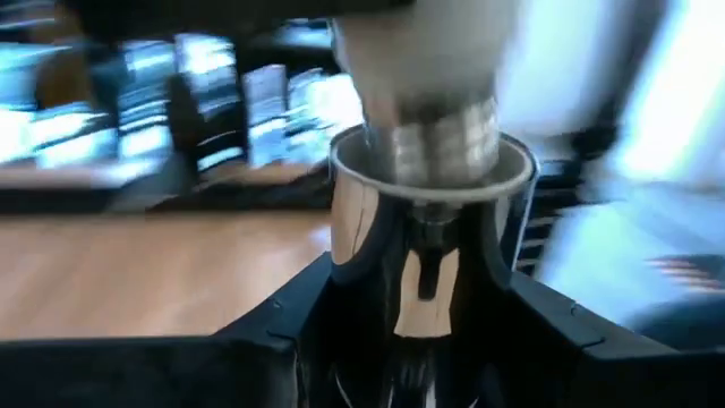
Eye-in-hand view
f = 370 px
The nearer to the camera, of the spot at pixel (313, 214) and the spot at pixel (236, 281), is the spot at pixel (236, 281).
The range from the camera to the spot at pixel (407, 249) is 6.4 cm.
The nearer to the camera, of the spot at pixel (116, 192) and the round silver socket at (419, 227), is the round silver socket at (419, 227).
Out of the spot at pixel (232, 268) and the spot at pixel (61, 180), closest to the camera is the spot at pixel (232, 268).
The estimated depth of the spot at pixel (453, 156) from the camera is 5.8 cm.
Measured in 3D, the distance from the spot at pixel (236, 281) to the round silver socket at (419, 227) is 37.7 cm.
